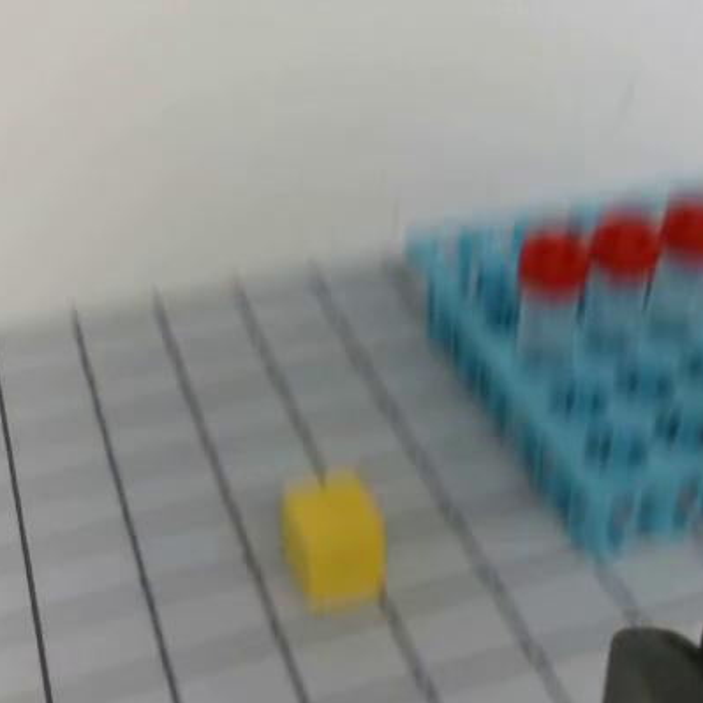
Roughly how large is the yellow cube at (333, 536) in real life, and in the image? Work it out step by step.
Actual size ~ 5.8 cm
Edges: (320, 480), (350, 603)
Size in pixels = sqrt((350 - 320)**2 + (603 - 480)**2) = 127 px
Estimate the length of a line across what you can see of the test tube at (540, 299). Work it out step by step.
Actual size ~ 2.8 cm
Edges: (520, 299), (578, 299)
Size in pixels = 578 - 520 = 58 px
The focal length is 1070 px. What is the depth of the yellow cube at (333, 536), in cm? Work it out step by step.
Depth = focal length * actual size / size in pixels = 1070 * 5.8 / 127 = 48.9 cm
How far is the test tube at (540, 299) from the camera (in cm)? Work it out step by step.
Depth = focal length * actual size / size in pixels = 1070 * 2.8 / 58 = 51.7 cm
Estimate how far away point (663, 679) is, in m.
0.099
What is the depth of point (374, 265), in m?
0.712
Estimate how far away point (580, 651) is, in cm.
46.4
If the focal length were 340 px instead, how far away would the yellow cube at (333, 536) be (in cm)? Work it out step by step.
Depth = focal length * actual size / size in pixels = 340 * 5.8 / 127 = 15.5 cm
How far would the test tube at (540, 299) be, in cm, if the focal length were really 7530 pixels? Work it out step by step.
Depth = focal length * actual size / size in pixels = 7530 * 2.8 / 58 = 363.5 cm
